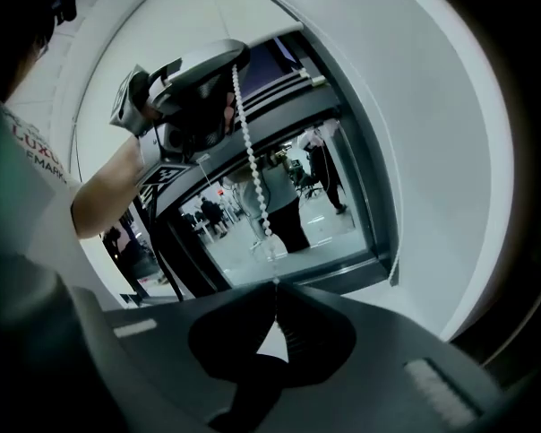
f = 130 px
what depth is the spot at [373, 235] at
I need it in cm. ~42.6 cm
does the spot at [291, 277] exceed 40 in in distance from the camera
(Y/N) N
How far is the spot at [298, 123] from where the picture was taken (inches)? ~12.4 in
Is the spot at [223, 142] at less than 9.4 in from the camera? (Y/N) Y
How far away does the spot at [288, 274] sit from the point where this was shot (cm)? ~65.5 cm
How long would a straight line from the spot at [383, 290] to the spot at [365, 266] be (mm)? ~120 mm
